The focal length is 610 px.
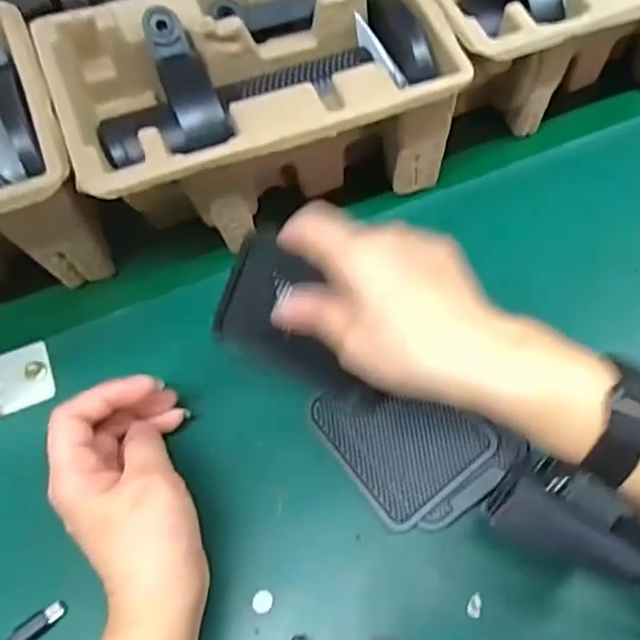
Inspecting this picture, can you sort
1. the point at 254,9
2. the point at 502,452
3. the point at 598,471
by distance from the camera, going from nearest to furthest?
the point at 598,471
the point at 502,452
the point at 254,9

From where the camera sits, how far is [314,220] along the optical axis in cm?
29.9

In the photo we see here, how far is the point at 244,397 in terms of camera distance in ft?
1.277

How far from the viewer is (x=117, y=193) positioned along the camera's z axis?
0.341 m

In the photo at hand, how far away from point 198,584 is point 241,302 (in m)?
0.178

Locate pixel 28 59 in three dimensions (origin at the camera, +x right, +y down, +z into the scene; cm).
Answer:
(-15.9, -14.6, 38.6)

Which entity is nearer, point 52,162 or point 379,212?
point 52,162

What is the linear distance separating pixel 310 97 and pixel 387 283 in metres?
0.140

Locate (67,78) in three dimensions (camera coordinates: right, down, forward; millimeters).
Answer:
(-138, -136, 384)

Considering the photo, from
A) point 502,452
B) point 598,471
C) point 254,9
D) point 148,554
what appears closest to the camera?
point 598,471

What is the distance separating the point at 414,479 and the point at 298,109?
21.9 centimetres

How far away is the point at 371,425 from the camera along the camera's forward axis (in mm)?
363

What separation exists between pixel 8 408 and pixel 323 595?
21.7 cm

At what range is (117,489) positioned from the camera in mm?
304

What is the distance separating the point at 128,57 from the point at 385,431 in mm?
281

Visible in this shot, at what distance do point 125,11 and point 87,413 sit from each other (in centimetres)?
24.1

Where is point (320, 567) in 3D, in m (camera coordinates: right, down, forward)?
(0.003, 0.139, 0.340)

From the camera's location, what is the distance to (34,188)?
34.6cm

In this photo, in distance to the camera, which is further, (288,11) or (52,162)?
(288,11)

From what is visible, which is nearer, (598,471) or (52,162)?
(598,471)

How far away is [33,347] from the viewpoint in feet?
1.355

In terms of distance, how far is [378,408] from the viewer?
36.7cm

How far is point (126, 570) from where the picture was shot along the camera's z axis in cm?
29.2
